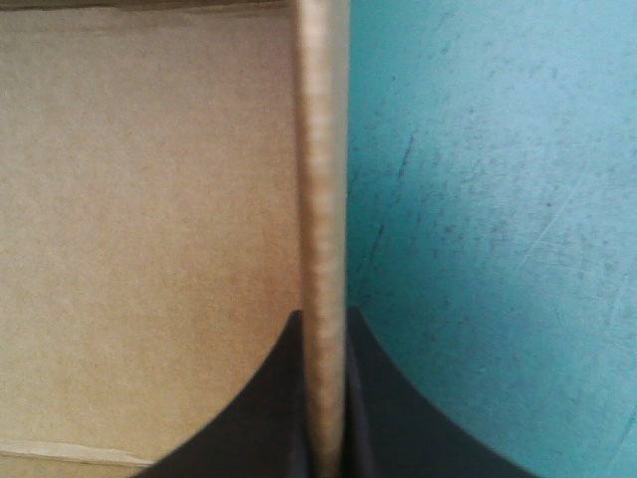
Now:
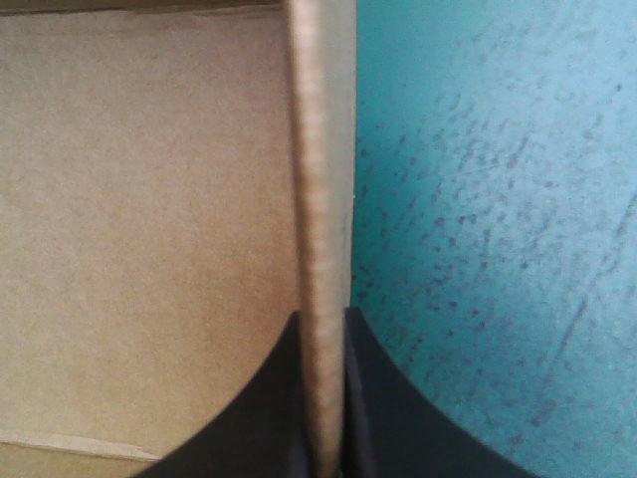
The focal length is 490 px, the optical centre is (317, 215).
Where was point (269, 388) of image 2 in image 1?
on the gripper
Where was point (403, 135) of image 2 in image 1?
hidden
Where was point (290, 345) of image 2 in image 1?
on the gripper
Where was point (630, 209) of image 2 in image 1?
[404, 156]
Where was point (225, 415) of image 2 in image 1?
on the gripper
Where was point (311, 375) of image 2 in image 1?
on the gripper
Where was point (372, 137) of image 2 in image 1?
hidden
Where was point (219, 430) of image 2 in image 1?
on the gripper
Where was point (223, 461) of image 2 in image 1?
on the gripper
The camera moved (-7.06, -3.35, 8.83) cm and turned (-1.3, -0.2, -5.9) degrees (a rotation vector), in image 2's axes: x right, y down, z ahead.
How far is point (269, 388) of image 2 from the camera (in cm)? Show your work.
Match in image 1: it moves with the camera, so can't triangulate
Depth by eye ≈ 8.3 cm
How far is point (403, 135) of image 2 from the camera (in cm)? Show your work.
Match in image 1: hidden, so can't triangulate
Depth by eye ≈ 23.5 cm
